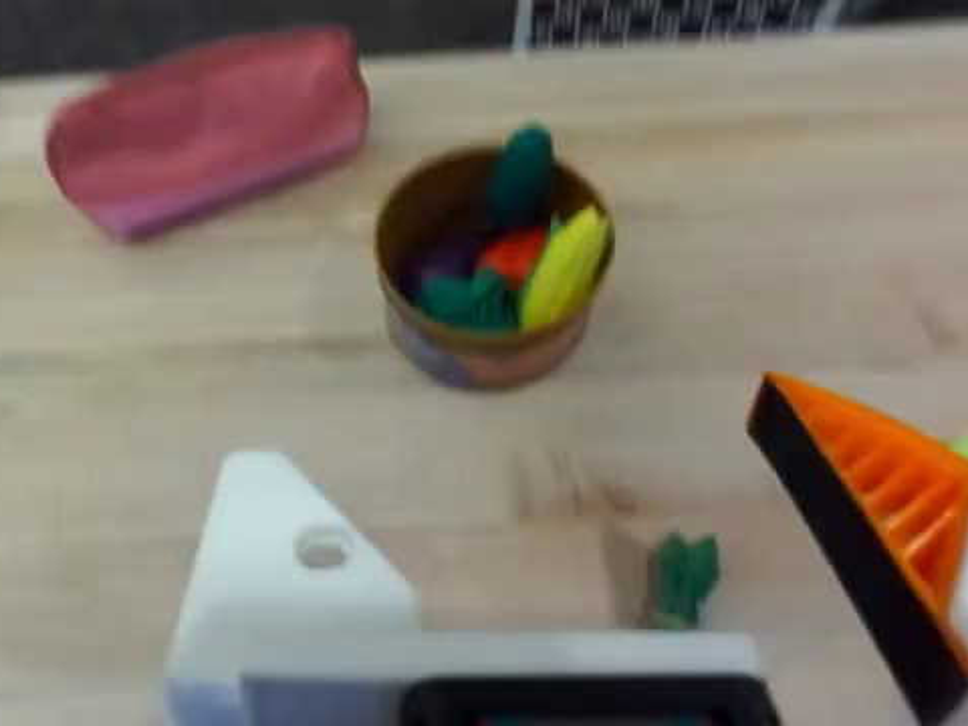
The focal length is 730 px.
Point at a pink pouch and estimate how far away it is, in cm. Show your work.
Pixel: (208, 128)
Endpoints: (57, 183), (360, 73)
Apparent size = √((360 - 57)² + (183 - 73)²) = 322 px
Physical size ≈ 23.3 cm
Depth = focal length · physical size / apparent size = 730 · 23.3 / 322 = 52.8 cm
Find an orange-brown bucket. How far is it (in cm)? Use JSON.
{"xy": [472, 359], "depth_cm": 43.3}
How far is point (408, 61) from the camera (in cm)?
62.2
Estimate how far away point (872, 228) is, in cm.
52.7
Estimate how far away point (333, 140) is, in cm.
56.2
